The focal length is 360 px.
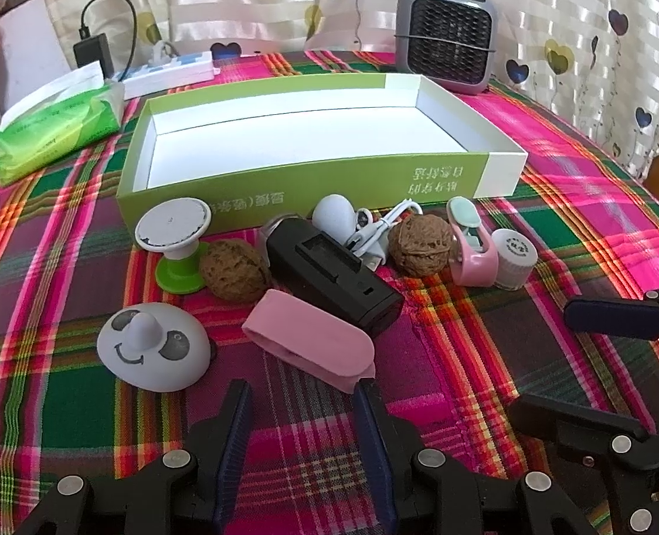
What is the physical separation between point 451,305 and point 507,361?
0.121 feet

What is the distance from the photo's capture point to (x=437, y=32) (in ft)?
1.107

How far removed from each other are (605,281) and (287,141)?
9.40 inches

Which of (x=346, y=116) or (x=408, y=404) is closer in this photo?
(x=408, y=404)

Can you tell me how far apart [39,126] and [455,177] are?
0.355 meters

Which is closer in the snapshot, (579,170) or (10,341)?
(10,341)

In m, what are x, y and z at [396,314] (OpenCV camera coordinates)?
(0.027, 0.019, 0.145)

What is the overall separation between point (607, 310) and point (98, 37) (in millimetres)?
542

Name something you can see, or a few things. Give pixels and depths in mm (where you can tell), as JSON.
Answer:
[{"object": "plaid bench", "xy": [9, 427], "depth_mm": 99}, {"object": "green box", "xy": [302, 190], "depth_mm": 177}, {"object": "pink-and-mint clip", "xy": [473, 246], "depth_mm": 159}, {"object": "white cable", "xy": [371, 234]}, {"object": "grey heater", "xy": [445, 41], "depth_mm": 338}, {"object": "pink case", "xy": [308, 347], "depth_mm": 117}]

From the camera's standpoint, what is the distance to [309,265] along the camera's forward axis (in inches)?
5.72

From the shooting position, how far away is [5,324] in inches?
5.29

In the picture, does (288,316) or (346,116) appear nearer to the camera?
(288,316)

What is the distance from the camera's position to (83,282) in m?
0.157

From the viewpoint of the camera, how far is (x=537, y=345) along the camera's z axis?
0.479 ft

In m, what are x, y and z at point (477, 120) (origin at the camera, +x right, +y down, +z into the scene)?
(0.114, -0.114, 0.244)

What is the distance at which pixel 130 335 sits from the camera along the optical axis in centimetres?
11.1

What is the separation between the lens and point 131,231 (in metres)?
0.160

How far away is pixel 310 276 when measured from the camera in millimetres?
141
